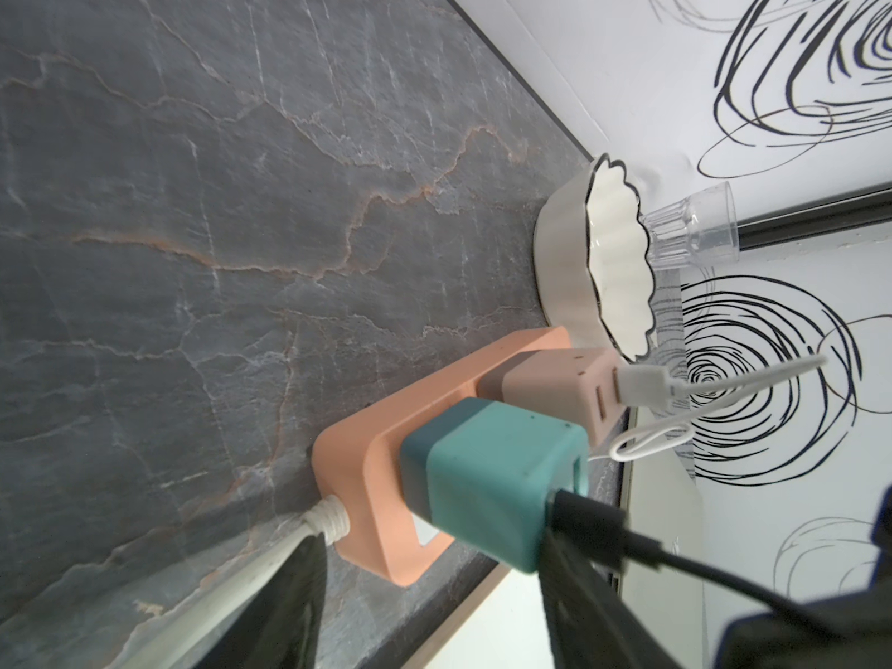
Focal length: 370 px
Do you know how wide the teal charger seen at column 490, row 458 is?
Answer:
Approx. 44 mm
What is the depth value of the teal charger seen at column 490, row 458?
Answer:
Approx. 102 mm
